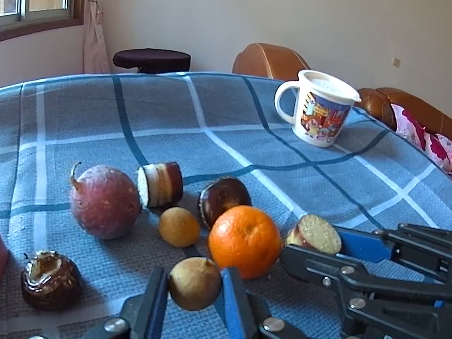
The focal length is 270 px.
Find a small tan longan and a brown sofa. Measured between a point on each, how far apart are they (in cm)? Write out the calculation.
Small tan longan: at (194, 283), depth: about 11.3 cm
Brown sofa: at (272, 60), depth: about 114.9 cm
Difference in the image plane: about 86.5 cm
Depth difference = 114.9 - 11.3 = 103.6 cm
Total distance = sqrt(difference in the image plane^2 + depth difference^2) = sqrt(86.5^2 + 103.6^2) = 135.0 cm
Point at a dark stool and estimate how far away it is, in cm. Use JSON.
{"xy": [152, 60], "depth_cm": 171.0}
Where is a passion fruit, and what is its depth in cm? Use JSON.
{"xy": [105, 201], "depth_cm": 15.8}
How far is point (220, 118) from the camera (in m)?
0.361
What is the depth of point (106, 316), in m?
0.139
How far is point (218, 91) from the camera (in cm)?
36.6
